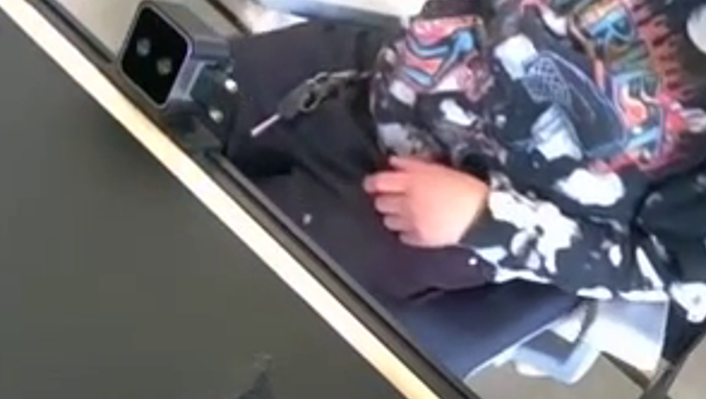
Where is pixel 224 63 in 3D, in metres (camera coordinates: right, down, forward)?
(-0.067, -0.073, 0.438)

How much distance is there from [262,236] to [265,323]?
5.9 centimetres

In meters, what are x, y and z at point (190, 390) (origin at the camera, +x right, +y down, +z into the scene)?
(-0.059, 0.071, 0.292)

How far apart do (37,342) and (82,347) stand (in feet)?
0.049

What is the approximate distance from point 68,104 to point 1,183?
0.079m

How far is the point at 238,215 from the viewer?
1.300 ft

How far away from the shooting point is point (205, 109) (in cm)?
43.8

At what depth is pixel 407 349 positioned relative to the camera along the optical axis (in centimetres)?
36.8

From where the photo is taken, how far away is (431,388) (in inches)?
13.87

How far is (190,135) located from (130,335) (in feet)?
0.521

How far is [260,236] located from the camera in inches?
15.29

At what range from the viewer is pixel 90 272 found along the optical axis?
32.0cm

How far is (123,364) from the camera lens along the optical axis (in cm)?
29.0

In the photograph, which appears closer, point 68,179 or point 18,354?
point 18,354

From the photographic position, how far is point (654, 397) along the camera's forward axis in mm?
2005

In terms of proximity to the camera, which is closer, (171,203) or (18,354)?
(18,354)
